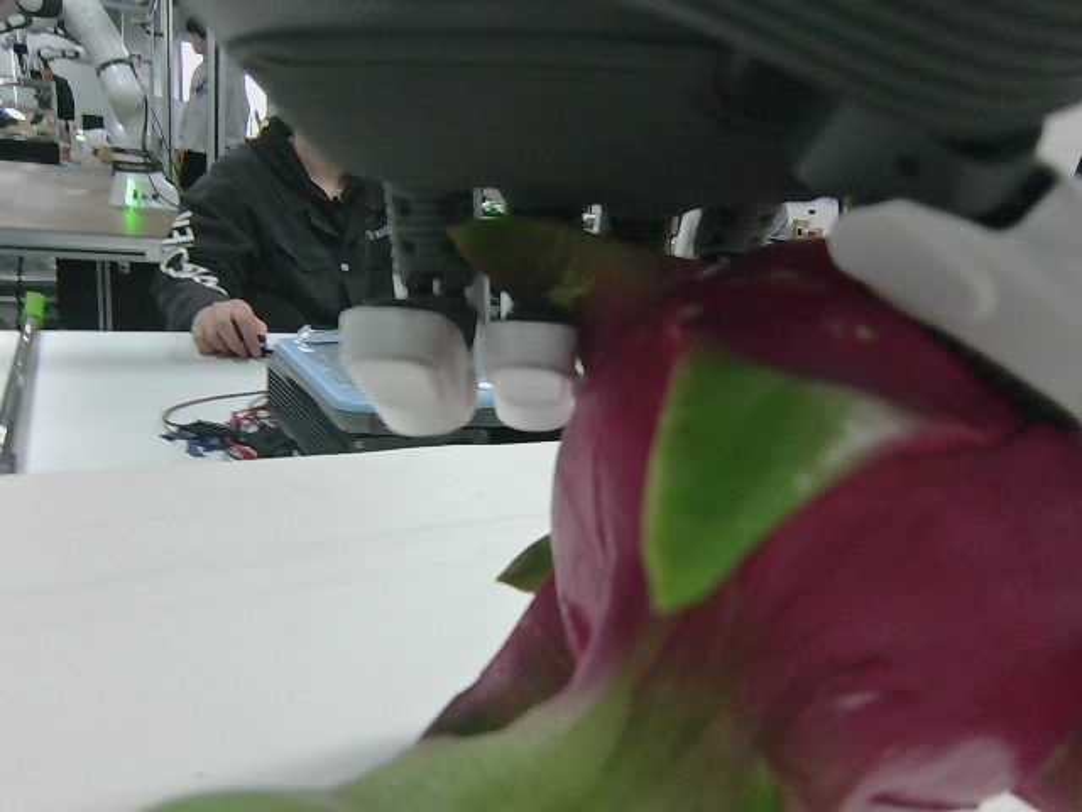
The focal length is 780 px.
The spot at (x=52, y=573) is 0.00 meters above the table.
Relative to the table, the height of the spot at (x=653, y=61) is 0.21 meters.
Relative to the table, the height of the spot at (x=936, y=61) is 0.21 meters.
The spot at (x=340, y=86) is 0.20 meters above the table.
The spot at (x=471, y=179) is 0.20 meters above the table.
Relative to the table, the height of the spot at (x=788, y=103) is 0.21 meters.
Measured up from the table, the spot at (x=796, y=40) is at 0.21 meters.
